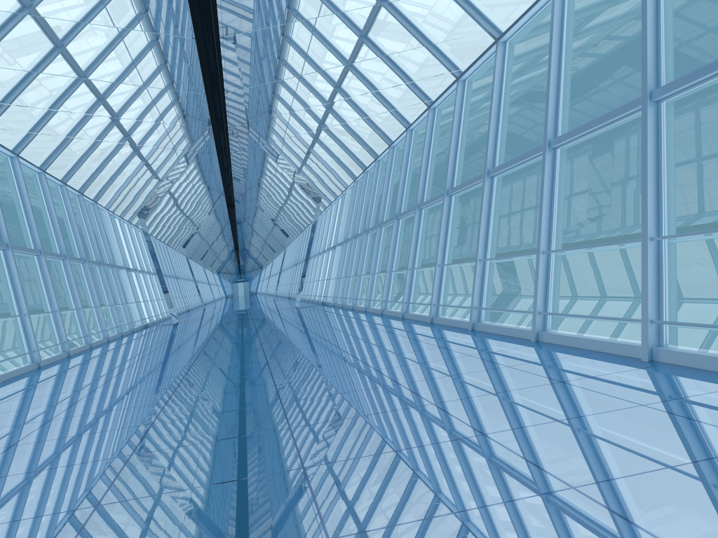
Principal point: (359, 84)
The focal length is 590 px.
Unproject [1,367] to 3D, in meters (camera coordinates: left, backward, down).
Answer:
(13.93, -23.11, 11.04)

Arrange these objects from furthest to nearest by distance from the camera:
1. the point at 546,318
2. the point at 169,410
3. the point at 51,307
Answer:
1. the point at 51,307
2. the point at 546,318
3. the point at 169,410

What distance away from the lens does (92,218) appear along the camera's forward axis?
3319cm

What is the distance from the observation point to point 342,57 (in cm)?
842

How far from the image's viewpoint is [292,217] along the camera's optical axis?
98.4 ft

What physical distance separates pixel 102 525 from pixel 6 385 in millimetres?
7480

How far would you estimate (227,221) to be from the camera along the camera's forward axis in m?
23.7

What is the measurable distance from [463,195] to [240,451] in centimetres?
2771

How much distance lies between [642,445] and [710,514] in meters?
0.83

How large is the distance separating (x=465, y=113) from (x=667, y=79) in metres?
20.8

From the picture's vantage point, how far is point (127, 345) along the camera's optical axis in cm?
1374

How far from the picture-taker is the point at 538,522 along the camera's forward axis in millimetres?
2144

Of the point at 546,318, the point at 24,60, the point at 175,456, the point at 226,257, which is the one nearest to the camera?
the point at 175,456

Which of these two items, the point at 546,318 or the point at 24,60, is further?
the point at 24,60

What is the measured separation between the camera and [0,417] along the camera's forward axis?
5.81 metres

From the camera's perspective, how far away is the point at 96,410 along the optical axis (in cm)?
560

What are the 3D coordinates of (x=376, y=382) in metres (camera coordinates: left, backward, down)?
(-0.15, -5.28, 2.66)

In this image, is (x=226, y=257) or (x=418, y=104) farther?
(x=226, y=257)

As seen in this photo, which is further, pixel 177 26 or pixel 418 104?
pixel 418 104

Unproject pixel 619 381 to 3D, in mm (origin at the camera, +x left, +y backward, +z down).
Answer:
(-1847, -4210, 2110)

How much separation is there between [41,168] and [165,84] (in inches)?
367

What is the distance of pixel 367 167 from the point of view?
806 inches

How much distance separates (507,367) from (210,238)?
29470mm
